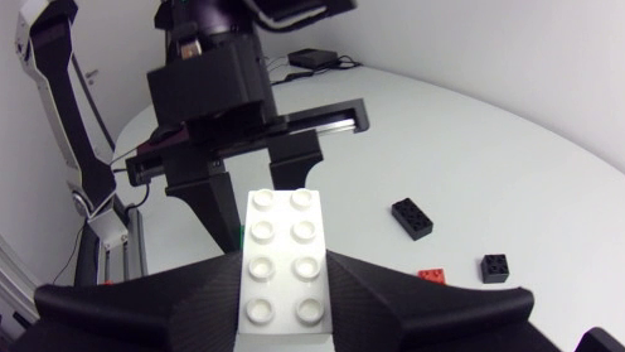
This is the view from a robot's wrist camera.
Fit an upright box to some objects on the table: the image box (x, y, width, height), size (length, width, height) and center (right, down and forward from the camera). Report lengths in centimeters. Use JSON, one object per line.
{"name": "black toy brick", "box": [481, 255, 28, 29], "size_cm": [3.4, 3.0, 2.2], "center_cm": [22.6, 11.3, 28.8]}
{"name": "black toy brick", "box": [392, 198, 41, 42], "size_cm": [5.9, 3.4, 2.2], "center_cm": [13.9, 6.2, 38.3]}

